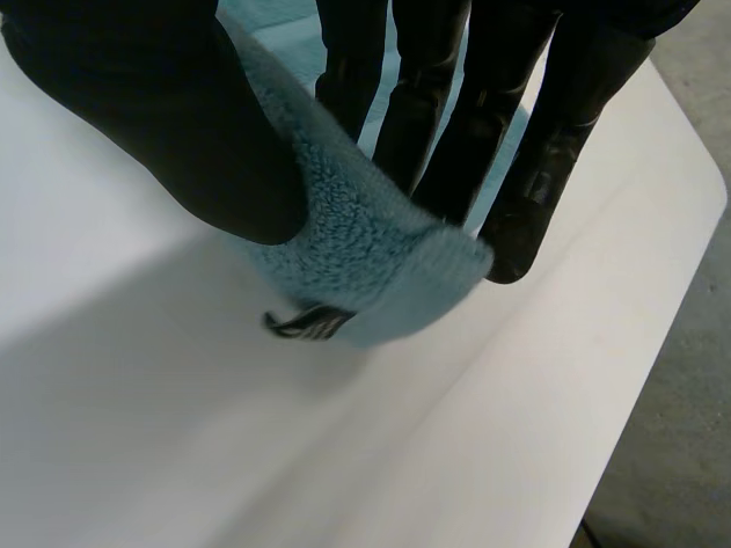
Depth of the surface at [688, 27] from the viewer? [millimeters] 559 mm
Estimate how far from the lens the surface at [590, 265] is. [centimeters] 38.0 cm
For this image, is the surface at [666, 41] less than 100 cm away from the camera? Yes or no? Yes
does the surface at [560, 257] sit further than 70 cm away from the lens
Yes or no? No
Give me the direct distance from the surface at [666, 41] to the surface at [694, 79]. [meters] 0.061 m
